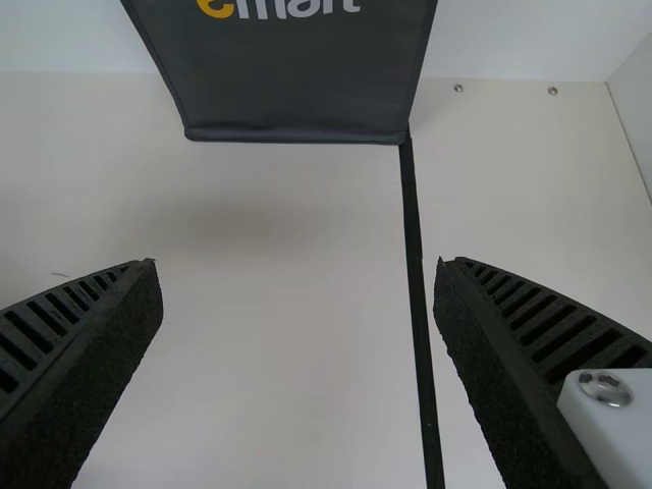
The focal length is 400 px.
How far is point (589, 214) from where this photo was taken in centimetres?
49.3

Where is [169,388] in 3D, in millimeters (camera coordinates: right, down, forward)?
(-158, 146, 400)

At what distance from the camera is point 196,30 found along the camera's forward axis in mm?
386

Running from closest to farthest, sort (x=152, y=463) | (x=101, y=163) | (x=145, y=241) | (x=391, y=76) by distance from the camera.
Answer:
1. (x=152, y=463)
2. (x=391, y=76)
3. (x=145, y=241)
4. (x=101, y=163)

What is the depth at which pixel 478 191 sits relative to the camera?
505 millimetres

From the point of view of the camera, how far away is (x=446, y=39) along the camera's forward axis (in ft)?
1.733

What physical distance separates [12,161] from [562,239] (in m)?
0.697

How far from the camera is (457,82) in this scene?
58.3cm

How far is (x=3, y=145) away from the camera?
1.708ft

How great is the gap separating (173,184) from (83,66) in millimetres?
249

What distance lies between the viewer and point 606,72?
1.867 ft

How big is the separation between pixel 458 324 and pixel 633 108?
2.016 ft

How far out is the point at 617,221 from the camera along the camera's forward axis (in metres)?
0.489

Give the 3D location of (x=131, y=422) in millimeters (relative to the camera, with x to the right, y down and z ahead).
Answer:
(-190, 174, 386)

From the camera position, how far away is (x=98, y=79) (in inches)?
22.55

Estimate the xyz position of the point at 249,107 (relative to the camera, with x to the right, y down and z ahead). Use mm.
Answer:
(-94, -164, 481)

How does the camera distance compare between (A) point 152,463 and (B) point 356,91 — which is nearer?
(A) point 152,463

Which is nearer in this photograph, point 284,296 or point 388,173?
point 284,296

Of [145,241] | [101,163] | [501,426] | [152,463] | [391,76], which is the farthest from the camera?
[101,163]

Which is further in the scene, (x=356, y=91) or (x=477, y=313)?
(x=356, y=91)

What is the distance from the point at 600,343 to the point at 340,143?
478 millimetres

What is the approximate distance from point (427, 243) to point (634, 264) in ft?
0.801

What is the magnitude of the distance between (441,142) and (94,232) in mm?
452
